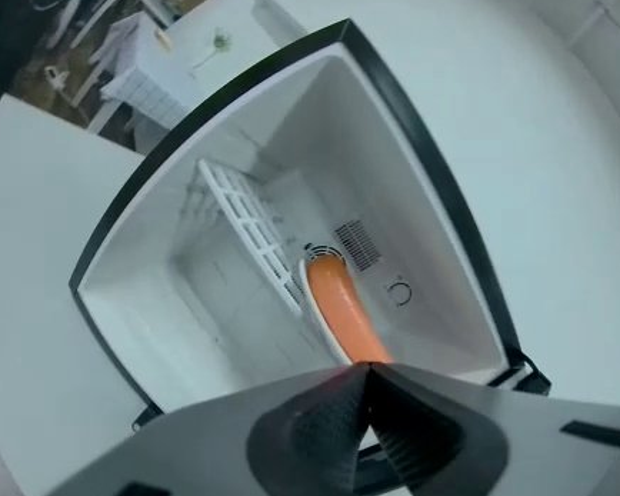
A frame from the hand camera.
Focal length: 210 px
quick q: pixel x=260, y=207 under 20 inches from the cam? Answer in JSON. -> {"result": true}
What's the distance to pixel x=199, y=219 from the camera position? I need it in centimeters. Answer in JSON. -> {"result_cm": 33}
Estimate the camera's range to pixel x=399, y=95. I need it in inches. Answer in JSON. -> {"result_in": 6}
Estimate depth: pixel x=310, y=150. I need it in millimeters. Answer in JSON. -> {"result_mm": 335}
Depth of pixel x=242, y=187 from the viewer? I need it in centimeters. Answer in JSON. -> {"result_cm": 26}
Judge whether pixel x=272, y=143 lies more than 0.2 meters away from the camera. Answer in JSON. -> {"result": true}
